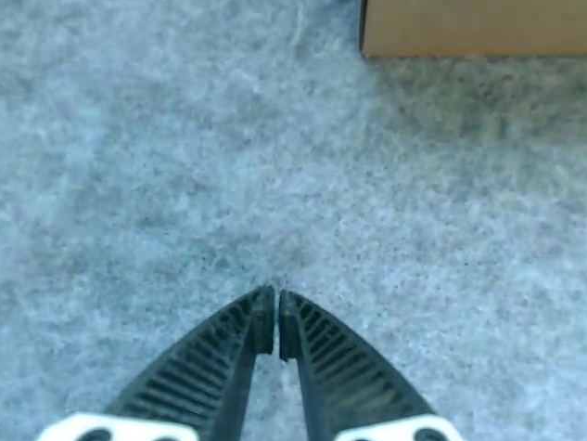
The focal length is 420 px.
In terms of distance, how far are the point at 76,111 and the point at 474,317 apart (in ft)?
0.51

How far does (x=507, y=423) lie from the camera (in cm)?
12.6

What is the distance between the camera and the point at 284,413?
0.436 ft

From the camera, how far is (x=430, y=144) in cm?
14.0

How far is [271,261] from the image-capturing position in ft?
0.46

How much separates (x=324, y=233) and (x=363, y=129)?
0.125 ft

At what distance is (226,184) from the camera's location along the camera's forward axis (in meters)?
0.14

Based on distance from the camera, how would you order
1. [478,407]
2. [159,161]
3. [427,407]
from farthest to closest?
1. [159,161]
2. [478,407]
3. [427,407]

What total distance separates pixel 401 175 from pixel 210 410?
94 mm

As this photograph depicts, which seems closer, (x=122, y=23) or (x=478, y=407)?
(x=478, y=407)

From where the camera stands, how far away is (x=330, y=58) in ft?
0.48

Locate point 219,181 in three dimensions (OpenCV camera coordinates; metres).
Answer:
(-0.026, -0.013, 0.145)

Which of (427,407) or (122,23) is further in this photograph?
(122,23)

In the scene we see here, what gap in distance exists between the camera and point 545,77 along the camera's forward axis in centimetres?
13.9

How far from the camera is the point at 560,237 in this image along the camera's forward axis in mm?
132

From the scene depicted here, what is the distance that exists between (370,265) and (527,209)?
5.4 cm

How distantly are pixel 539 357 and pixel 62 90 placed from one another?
0.611 ft

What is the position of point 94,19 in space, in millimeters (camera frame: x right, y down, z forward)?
(-74, -75, 159)

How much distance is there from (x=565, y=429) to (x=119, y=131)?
17.5 centimetres

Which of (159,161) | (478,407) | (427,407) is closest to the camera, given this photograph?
(427,407)

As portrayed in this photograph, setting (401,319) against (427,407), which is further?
(401,319)

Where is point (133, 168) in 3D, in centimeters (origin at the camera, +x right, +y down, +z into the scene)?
(-5.6, -1.8, 14.9)

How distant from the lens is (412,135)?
14.1cm
